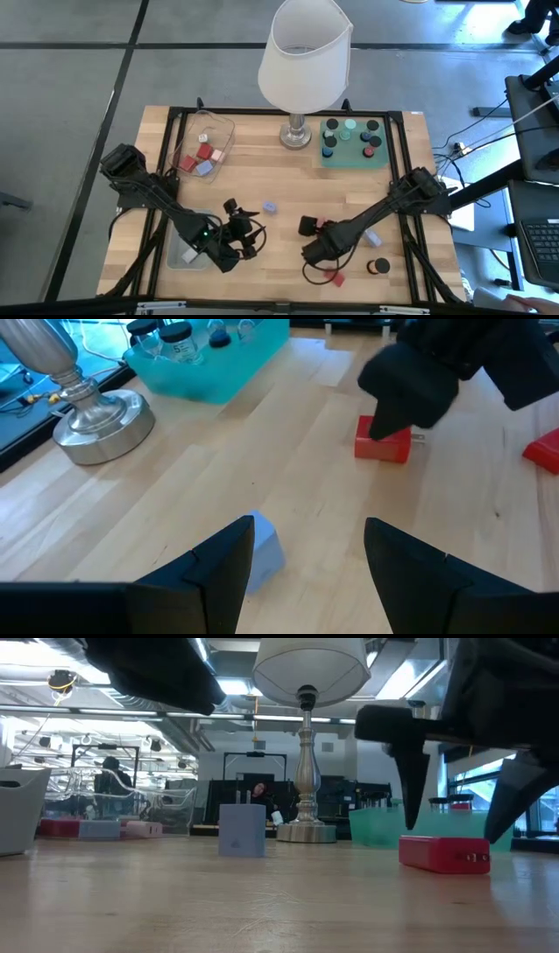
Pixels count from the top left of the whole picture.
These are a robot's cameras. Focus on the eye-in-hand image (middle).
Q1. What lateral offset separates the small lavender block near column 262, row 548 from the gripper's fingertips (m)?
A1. 0.024 left

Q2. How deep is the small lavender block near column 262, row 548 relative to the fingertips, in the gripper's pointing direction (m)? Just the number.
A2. 0.079

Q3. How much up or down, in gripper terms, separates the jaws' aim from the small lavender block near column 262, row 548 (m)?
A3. 0.061 down

